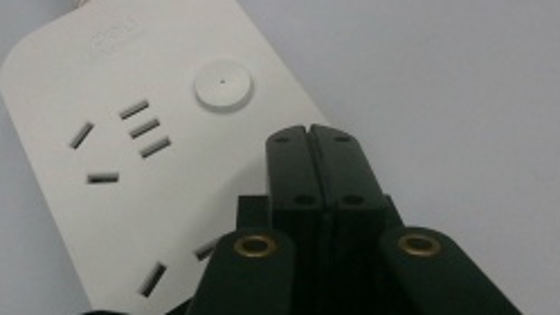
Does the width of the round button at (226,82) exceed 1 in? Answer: no
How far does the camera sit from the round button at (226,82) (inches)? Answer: 4.8 in.
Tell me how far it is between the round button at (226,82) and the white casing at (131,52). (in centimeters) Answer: Estimated: 2.8 cm.
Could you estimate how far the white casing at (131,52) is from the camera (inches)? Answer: About 5.0 in.
